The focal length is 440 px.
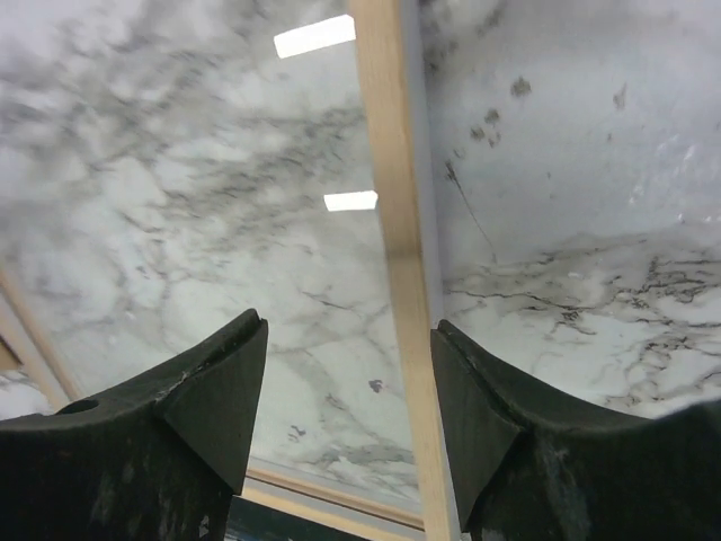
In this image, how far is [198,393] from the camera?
3.55 inches

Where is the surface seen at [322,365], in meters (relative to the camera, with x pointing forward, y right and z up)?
(0.240, -0.022, -0.050)

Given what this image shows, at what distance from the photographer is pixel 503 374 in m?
0.095

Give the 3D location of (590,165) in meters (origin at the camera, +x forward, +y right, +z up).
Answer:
(0.142, 0.073, 0.035)

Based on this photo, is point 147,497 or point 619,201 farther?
point 619,201

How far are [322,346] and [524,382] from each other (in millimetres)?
153

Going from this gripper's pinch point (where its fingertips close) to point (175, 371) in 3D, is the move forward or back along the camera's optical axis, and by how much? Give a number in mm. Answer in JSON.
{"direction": "back", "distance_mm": 51}

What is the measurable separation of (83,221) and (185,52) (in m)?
0.136

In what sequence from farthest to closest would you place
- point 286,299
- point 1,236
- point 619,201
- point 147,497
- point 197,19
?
point 1,236
point 286,299
point 197,19
point 619,201
point 147,497

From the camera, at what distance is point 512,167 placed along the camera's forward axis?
0.151 m

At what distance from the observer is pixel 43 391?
394 millimetres

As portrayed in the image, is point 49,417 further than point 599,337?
No

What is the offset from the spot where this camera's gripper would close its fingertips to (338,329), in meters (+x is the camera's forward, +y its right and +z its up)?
(0.073, -0.007, -0.009)

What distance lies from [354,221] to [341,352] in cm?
7.6

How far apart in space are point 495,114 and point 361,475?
228mm

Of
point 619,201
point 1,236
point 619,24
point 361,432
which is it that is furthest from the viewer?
point 1,236

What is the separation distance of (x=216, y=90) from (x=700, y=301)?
19.8cm

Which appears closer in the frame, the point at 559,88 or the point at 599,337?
the point at 559,88

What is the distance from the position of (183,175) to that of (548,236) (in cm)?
16.5

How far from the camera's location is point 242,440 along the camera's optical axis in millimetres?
121

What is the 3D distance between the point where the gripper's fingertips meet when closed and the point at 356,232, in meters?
0.054

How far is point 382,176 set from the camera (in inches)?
6.17

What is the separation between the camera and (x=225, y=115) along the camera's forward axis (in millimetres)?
185

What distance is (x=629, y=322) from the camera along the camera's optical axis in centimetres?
16.3

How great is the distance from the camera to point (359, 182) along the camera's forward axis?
17.7cm

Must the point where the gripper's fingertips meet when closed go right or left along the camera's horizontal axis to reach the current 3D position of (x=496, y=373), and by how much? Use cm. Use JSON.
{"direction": "right", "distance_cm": 3.4}

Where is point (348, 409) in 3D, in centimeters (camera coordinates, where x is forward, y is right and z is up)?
(25.0, -0.9, -7.7)
